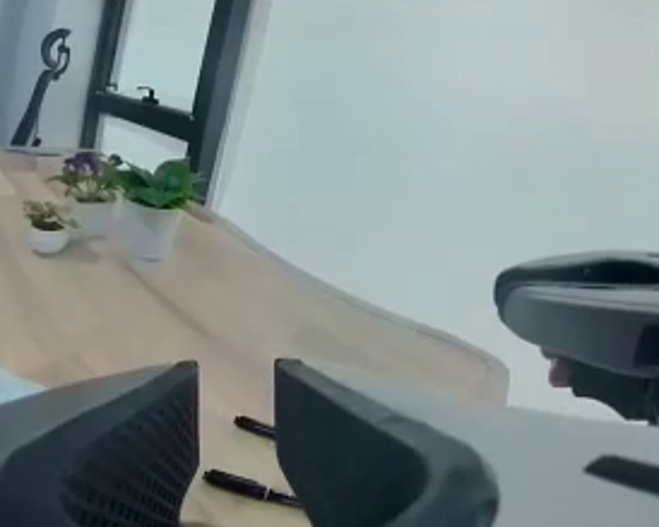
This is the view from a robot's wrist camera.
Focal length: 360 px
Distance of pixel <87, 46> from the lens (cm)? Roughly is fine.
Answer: 131 centimeters
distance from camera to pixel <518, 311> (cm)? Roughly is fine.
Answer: 17 centimeters
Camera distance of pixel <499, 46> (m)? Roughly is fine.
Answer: 0.80 meters
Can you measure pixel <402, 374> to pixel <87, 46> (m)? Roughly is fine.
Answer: 1.93 meters
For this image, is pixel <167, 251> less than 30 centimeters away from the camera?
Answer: no
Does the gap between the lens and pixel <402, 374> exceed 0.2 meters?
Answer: yes
